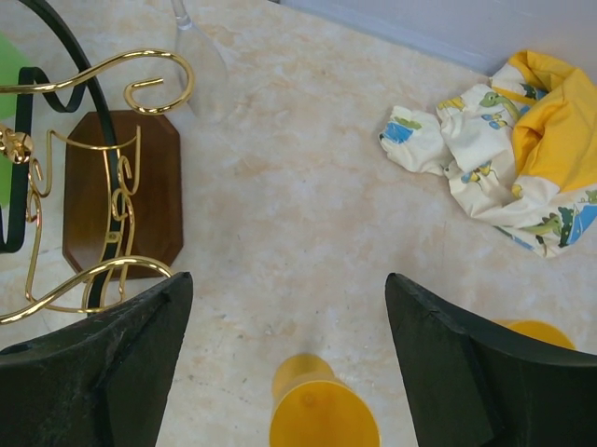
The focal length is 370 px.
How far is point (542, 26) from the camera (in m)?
0.46
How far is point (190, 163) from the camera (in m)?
0.47
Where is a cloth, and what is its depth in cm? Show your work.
Pixel: (515, 157)
Endpoints: (462, 208), (567, 64)
Span in pixels = sqrt((567 - 462)**2 + (208 - 64)**2) = 178 px
True span ~ 22.7 cm
Depth = focal length * true span / span in pixels = 370 * 22.7 / 178 = 47.2 cm
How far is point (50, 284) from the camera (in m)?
0.43
